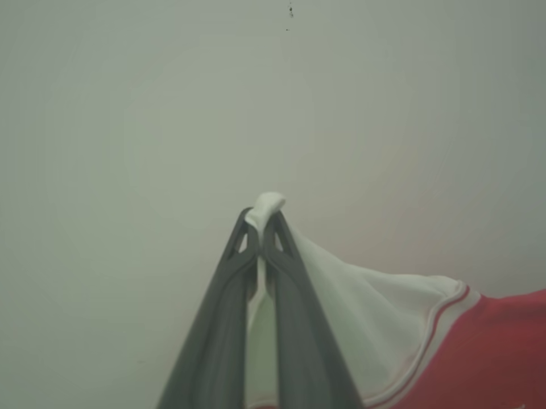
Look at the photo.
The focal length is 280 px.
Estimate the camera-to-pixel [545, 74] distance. 12.8 inches
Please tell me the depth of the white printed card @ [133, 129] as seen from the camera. no white printed card visible
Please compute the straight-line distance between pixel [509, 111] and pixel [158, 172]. 16.2 inches
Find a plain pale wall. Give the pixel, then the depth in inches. [136, 114], 10.6 inches
